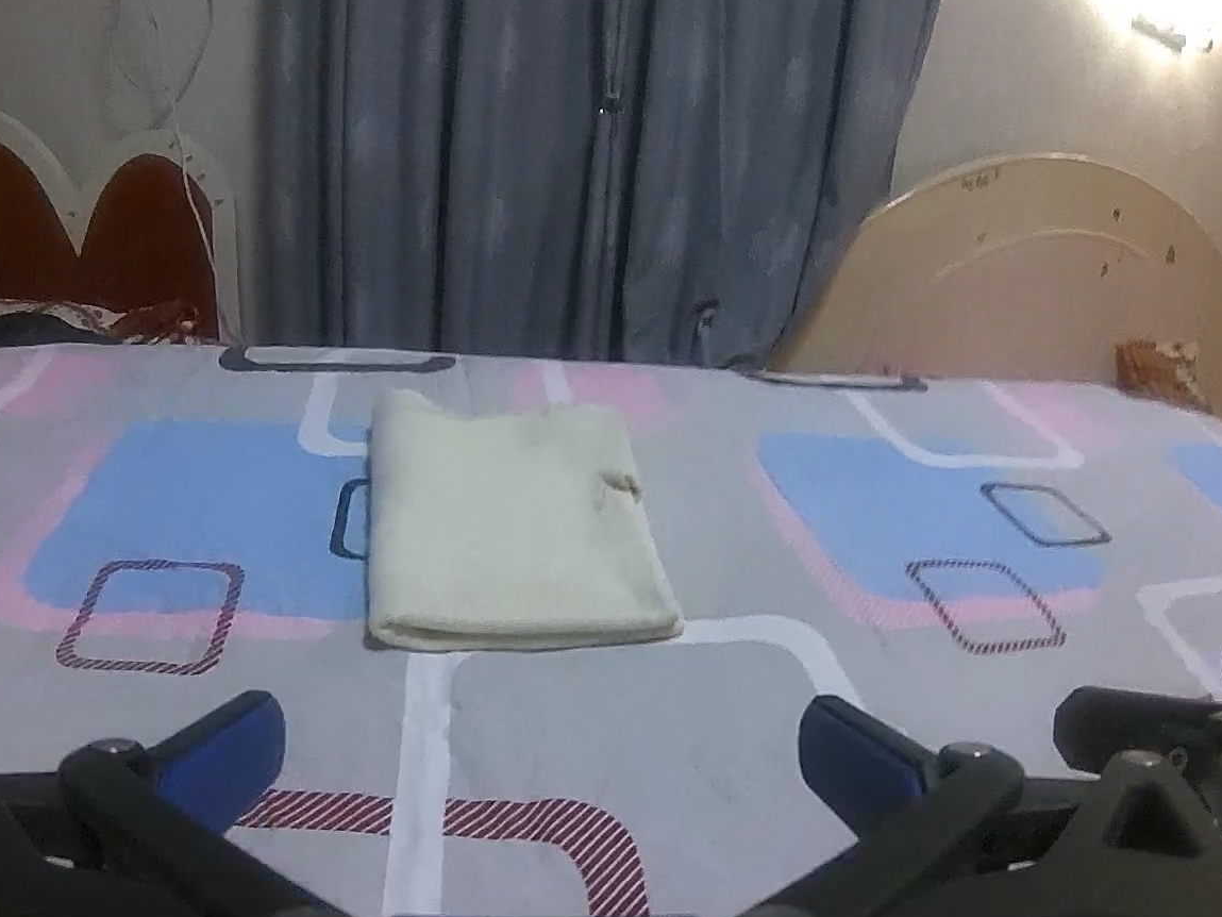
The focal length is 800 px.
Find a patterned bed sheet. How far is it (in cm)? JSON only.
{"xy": [42, 552], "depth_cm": 49.2}
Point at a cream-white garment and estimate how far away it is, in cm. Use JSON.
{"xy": [508, 528], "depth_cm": 53.1}
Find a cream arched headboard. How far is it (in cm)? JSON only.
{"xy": [1017, 264], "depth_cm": 160.9}
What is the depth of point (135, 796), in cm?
8.1
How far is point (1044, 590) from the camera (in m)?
0.546
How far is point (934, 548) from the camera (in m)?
0.590
